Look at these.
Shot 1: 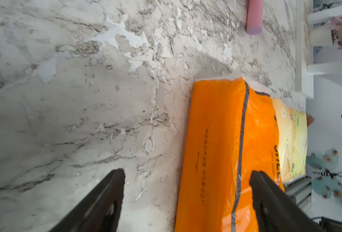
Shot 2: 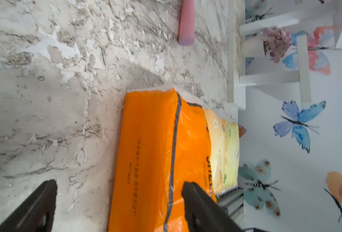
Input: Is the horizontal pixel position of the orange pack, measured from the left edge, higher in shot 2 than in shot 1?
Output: no
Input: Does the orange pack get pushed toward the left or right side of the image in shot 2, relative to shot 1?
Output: left
